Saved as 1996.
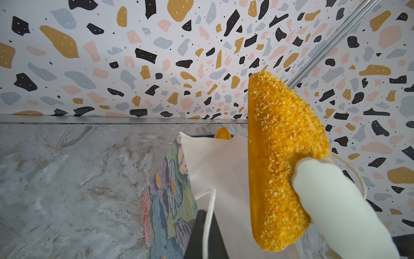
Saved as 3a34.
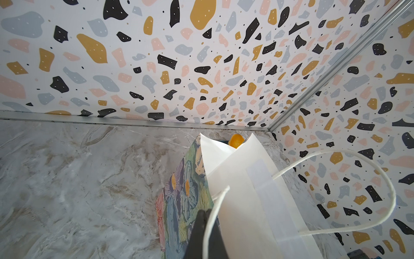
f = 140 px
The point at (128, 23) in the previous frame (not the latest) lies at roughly 12.1 inches from the camera.
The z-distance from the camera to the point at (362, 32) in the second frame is 20.9 inches.
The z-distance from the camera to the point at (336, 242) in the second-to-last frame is 3.9 inches.
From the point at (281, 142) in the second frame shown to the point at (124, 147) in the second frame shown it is 31.2 inches.
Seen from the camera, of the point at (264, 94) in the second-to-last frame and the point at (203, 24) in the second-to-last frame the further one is the point at (203, 24) in the second-to-last frame.
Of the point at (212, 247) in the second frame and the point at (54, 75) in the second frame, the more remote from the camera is the point at (54, 75) in the second frame.
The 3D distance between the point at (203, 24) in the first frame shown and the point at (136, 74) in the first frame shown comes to 8.5 inches.
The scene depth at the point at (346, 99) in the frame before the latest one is 23.2 inches.
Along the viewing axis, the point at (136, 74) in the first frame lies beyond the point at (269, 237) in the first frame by 11.3 inches.
